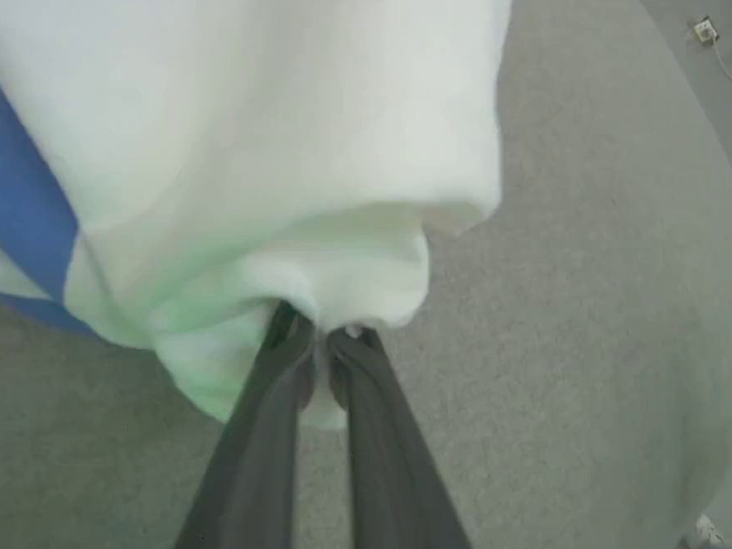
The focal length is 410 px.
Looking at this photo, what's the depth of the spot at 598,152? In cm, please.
28.3 centimetres.
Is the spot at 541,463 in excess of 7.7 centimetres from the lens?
Yep.
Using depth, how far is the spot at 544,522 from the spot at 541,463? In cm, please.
2.3 centimetres.
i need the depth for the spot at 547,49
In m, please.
0.293 metres.
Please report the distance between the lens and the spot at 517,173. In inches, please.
9.0 inches.
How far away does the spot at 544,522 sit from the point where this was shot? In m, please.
0.184 metres.
